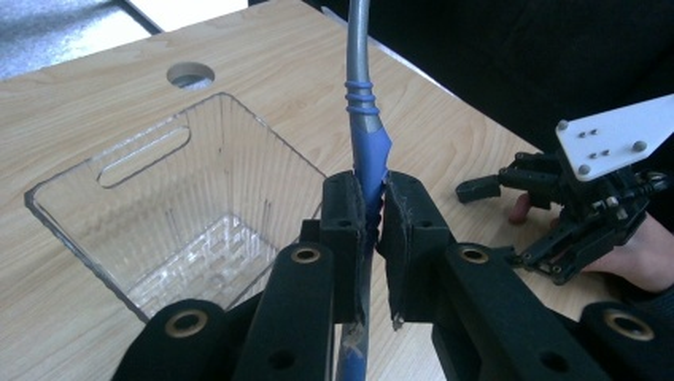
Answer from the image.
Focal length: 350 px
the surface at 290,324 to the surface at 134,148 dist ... 15.7 cm
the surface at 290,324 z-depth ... 5.5 cm
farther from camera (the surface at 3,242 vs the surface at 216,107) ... The surface at 3,242
